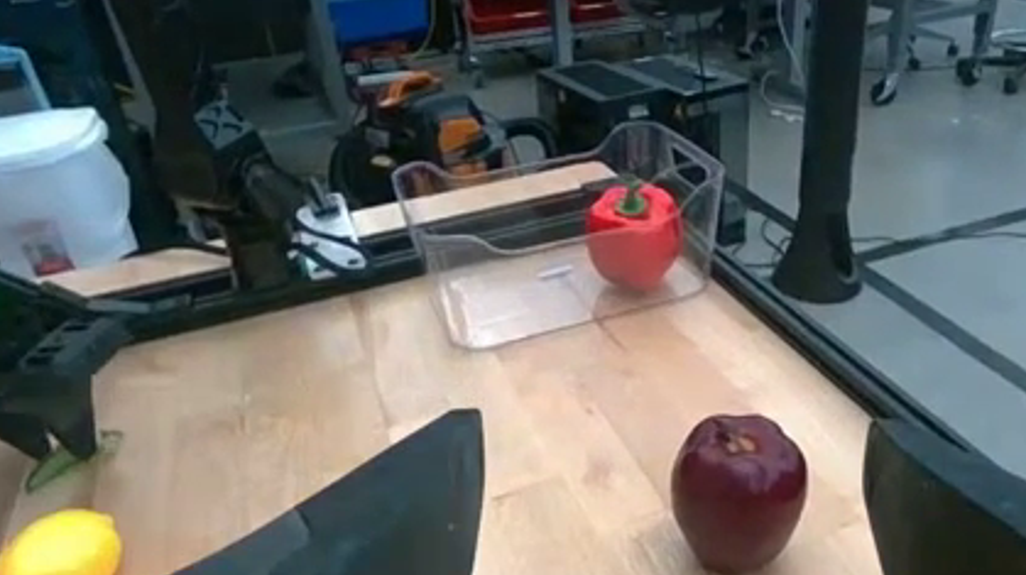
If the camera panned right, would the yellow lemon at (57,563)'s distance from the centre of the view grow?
yes
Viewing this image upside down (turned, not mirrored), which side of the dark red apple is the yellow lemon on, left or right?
right
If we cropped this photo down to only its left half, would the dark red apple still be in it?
no
